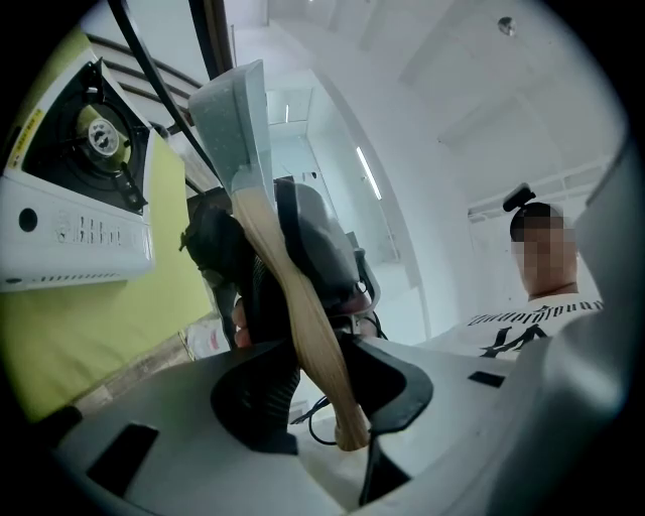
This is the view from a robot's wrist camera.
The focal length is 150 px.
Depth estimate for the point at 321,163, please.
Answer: Somewhere near 3.206 m.
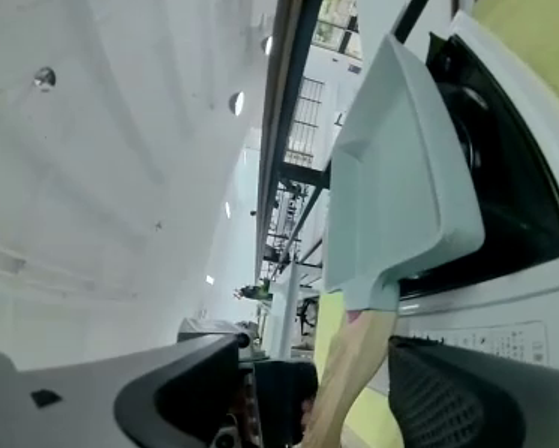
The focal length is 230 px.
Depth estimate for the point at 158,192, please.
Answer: Somewhere near 4.662 m.
